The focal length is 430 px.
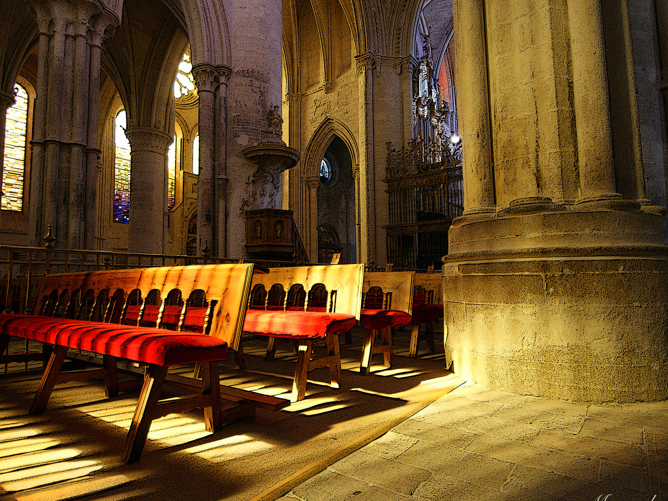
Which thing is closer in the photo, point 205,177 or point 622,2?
point 622,2

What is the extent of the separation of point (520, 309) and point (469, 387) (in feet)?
2.20

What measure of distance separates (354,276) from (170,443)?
1711mm

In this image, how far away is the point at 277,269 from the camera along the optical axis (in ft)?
12.9

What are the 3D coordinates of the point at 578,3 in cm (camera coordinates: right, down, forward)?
(180, -181, 312)

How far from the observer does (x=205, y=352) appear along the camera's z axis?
198cm

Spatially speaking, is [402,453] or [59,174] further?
[59,174]

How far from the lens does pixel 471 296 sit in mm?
3286

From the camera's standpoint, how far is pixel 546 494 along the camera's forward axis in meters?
1.50

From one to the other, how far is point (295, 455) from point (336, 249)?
19492mm

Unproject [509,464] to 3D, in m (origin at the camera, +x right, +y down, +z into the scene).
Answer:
(0.71, 0.86, 1.74)

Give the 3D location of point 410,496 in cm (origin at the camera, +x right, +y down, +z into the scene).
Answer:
(27, 85, 151)

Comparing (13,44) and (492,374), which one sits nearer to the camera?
(492,374)

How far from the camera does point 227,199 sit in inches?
380

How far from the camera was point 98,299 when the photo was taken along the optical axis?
10.2 ft

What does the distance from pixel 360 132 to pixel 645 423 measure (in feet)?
42.2

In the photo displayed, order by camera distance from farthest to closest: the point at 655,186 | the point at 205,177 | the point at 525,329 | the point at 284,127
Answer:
the point at 284,127
the point at 205,177
the point at 655,186
the point at 525,329

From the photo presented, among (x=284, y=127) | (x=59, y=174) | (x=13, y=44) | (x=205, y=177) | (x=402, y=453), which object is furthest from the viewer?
(x=284, y=127)

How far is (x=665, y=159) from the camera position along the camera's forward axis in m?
6.57

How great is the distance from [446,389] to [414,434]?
0.95 metres

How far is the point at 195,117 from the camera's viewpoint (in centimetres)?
2120

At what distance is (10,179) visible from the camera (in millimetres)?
16857

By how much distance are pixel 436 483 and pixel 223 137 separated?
934 centimetres
